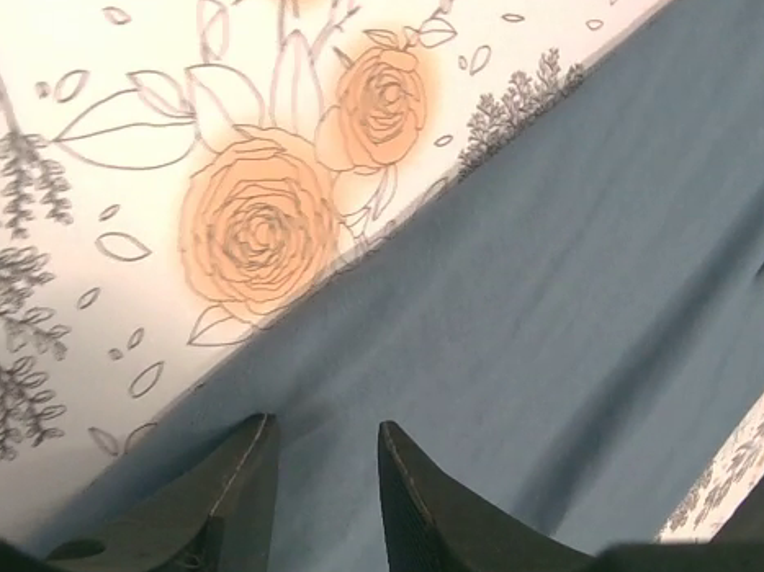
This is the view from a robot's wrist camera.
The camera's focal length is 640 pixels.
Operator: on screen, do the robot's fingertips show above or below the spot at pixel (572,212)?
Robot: below
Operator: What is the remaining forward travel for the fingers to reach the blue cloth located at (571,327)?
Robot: 0.07 m
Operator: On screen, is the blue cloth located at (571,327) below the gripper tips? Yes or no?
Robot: no
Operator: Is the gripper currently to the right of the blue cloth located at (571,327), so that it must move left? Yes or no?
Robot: no
